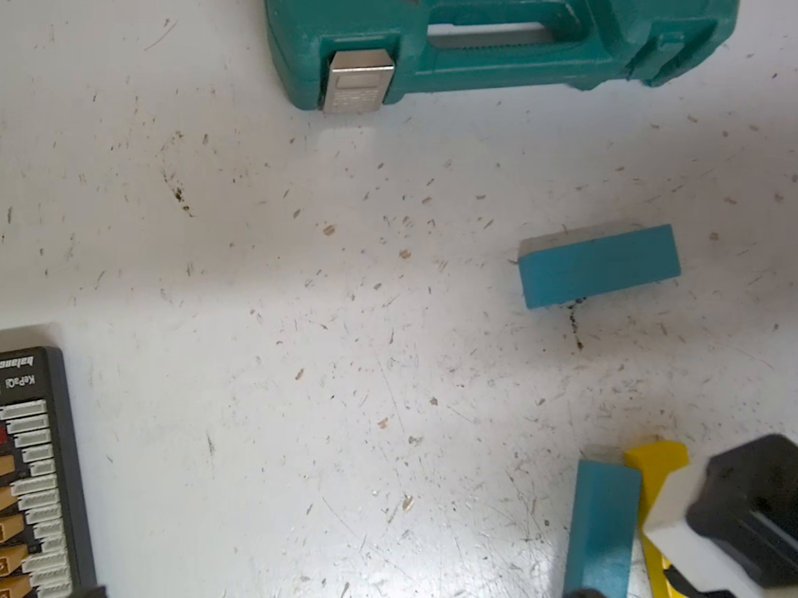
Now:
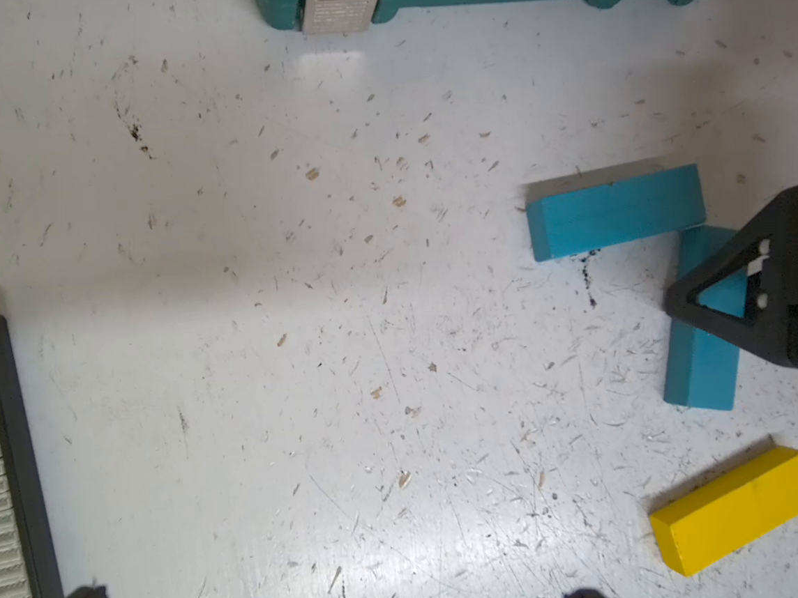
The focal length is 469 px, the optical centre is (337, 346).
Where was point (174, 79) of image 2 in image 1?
[212, 149]
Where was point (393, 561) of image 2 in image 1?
[397, 579]
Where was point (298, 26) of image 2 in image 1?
[319, 108]
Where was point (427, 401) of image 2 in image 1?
[429, 432]
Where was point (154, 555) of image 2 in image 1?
[181, 565]
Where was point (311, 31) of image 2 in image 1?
[330, 111]
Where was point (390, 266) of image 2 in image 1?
[397, 310]
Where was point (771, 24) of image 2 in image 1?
[737, 102]
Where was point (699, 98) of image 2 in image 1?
[674, 166]
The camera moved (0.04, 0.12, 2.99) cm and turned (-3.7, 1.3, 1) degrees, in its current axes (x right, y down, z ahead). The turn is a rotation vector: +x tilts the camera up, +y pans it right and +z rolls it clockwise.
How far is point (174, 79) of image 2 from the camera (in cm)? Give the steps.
Same point in image 1: (212, 149)
Lens distortion: small, but non-square pixels can throw off triangulation
Estimated depth ~ 22.2 cm
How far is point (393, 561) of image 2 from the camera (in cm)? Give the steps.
Same point in image 1: (397, 579)
Lens distortion: small, but non-square pixels can throw off triangulation
Estimated depth ~ 24.3 cm
